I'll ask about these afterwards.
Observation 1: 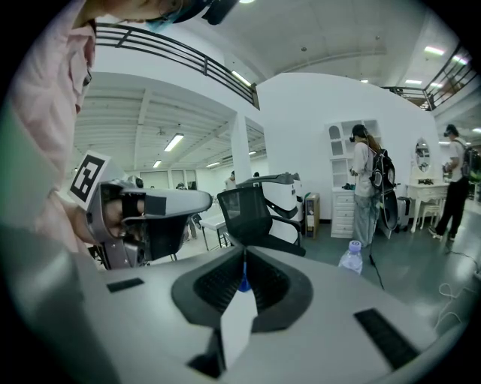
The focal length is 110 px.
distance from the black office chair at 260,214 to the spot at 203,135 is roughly 10.0ft
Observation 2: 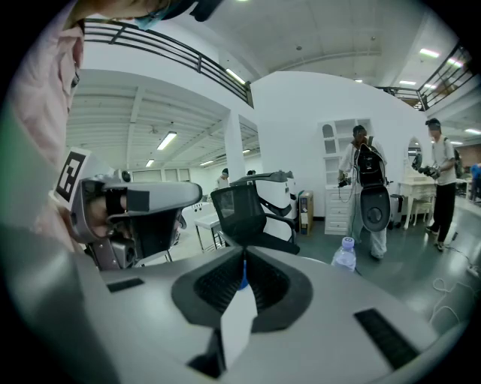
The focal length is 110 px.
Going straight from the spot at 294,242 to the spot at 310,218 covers 3.5ft.
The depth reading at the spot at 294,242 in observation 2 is 2.9ft.
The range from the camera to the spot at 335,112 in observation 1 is 4.9ft.
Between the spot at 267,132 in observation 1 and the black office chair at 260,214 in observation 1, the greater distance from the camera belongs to the spot at 267,132 in observation 1.
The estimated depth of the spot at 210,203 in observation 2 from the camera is 13.5ft.
